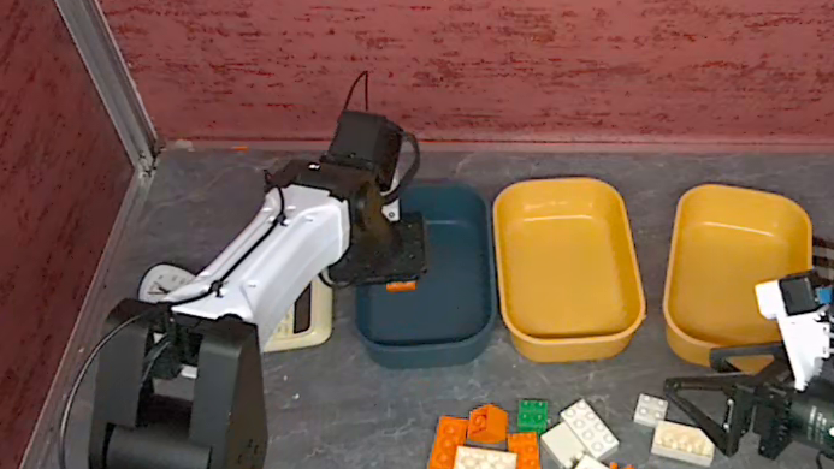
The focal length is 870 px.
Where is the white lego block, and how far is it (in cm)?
(561, 438), 94.4 cm
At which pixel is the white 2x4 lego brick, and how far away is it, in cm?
(580, 429), 94.8 cm
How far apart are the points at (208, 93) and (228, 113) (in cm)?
4.1
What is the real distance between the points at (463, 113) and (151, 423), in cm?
77.9
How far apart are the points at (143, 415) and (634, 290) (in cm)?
59.8
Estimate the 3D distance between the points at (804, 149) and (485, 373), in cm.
59.3
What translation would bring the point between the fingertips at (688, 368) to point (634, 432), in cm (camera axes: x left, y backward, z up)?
2.7, -17.2, -9.7
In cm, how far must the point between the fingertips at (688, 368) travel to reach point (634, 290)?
23.6
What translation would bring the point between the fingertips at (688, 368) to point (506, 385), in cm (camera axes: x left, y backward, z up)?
16.9, -21.8, -5.4
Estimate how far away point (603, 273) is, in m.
1.11
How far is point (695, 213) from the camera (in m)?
1.11
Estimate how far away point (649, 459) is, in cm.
94.3
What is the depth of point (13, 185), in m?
0.96
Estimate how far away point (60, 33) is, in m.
1.08
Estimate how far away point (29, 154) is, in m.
1.00
